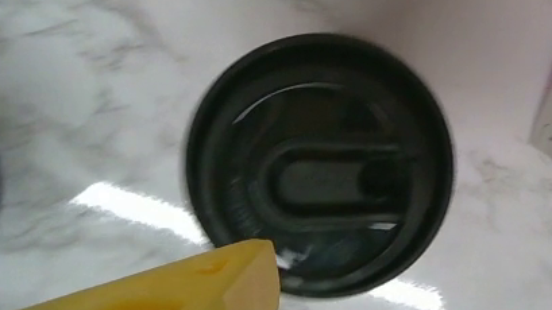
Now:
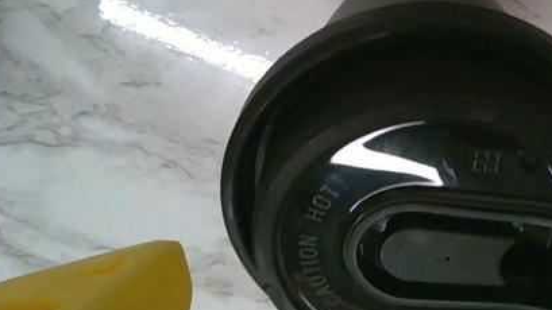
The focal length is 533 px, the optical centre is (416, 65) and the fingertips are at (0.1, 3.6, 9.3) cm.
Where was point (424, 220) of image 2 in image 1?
[305, 154]
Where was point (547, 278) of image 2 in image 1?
[392, 194]
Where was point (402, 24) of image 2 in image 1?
[284, 43]
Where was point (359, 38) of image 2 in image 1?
[261, 52]
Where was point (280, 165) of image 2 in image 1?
[211, 131]
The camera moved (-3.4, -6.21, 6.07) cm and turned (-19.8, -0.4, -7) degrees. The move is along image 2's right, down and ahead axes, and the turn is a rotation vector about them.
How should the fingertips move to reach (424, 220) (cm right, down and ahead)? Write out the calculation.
Same point in image 1: (305, 154)
Lens distortion: small
Without the rotation = (305, 154) rotated by (19.8, 0.4, 7) degrees = (309, -46)
Shift in y = -46 - 220 = -266 px
Pixels from centre = -46 - 65 = -111 px
Depth = (focal length * move down - pixels from centre * move ahead) / shift = (533 * (-6.21) - (-111) * 6.07) / (-266) = (-3309.93 - (-673.77)) / (-266) = -2636.16 / (-266) = 9.9 cm
Right of the camera = (x - centre x) * depth / focal length = (424 - 416) * 9.9 / 533 = 0.1 cm
Down from the camera = (y - centre y) * depth / focal length = (220 - 65) * 9.9 / 533 = 2.9 cm
Offset = (right, down, depth) - fingertips = (0.1, 2.9, 9.9) - (0.1, 3.6, 9.3) = (0.0, -0.7, 0.6) cm
Between the fingers? maybe
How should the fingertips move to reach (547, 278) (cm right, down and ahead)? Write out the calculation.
Same point in image 1: (392, 194)
Lens distortion: small
Without the rotation = (392, 194) rotated by (19.8, 0.4, 7) degrees = (392, 4)
Shift in y = 4 - 278 = -274 px
Pixels from centre = 4 - 65 = -61 px
Depth = (focal length * move down - pixels from centre * move ahead) / shift = (533 * (-6.21) - (-61) * 6.07) / (-274) = (-3309.93 - (-370.27)) / (-274) = -2939.66 / (-274) = 10.7 cm
Right of the camera = (x - centre x) * depth / focal length = (547 - 416) * 10.7 / 533 = 2.6 cm
Down from the camera = (y - centre y) * depth / focal length = (278 - 65) * 10.7 / 533 = 4.3 cm
Offset = (right, down, depth) - fingertips = (2.6, 4.3, 10.7) - (0.1, 3.6, 9.3) = (2.5, 0.7, 1.4) cm
Between the fingers? maybe
